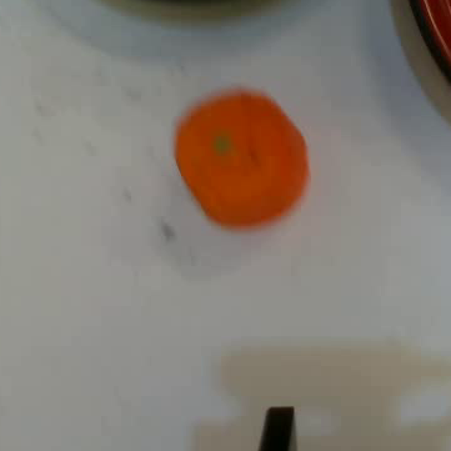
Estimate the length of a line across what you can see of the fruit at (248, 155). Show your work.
Actual size ≈ 5.7 cm
Edge pixels: (188, 186), (298, 131)
Size in the image = √((298 − 188)² + (186 − 131)²) = 123 px
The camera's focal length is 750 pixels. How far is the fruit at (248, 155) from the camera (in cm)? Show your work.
Distance from the camera = focal length × actual size ÷ size in the image = 750 × 5.7 ÷ 123 = 34.8 cm
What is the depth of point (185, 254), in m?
0.39
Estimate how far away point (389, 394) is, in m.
0.37
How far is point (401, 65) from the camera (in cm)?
38.2
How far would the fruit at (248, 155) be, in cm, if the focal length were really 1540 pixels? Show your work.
Distance from the camera = focal length × actual size ÷ size in the image = 1540 × 5.7 ÷ 123 = 71.4 cm
